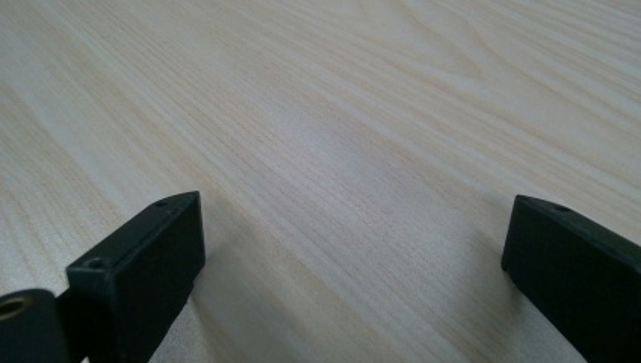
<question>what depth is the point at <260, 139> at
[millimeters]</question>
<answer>122 millimeters</answer>
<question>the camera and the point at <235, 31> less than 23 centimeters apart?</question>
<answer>yes</answer>
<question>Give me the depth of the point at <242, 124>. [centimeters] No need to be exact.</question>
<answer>12 centimeters</answer>
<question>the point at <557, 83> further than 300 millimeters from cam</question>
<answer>no</answer>
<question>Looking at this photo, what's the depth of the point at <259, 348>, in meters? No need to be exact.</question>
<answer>0.09 meters</answer>
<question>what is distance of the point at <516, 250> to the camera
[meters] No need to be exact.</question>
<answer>0.08 meters</answer>
